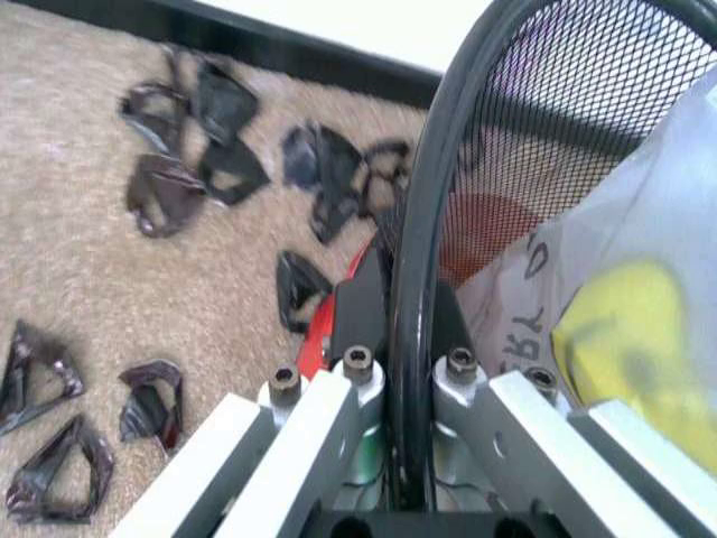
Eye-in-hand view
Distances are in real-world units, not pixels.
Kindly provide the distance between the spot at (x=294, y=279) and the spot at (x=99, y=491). I get 21.0 centimeters.
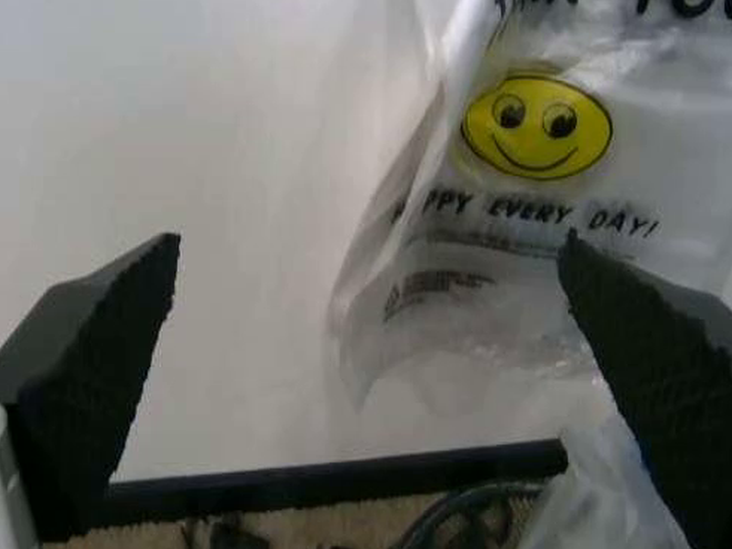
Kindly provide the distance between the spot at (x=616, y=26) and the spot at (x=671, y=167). I get 9.8 centimeters.
